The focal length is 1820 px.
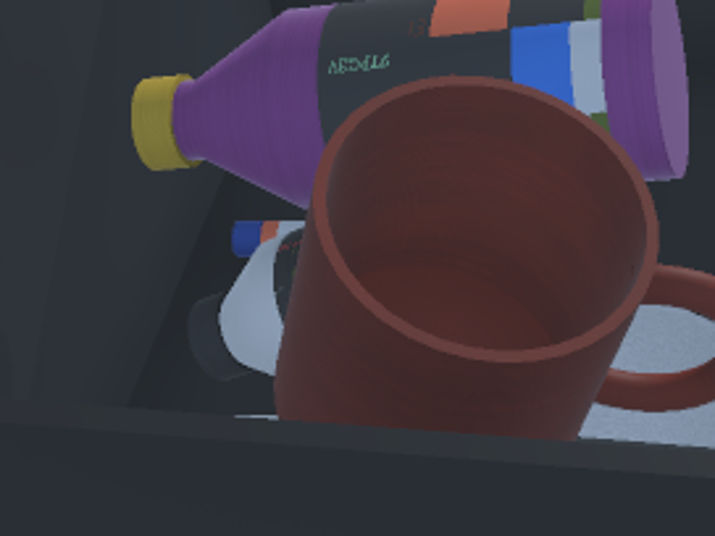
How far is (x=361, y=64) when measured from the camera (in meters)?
0.539

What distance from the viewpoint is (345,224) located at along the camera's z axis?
471 millimetres

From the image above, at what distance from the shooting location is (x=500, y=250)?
494mm

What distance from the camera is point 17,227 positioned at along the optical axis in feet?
1.940

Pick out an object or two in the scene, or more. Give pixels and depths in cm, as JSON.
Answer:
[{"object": "mug", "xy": [487, 266], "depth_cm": 50.2}, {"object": "bottle", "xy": [390, 43], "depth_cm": 53.9}]
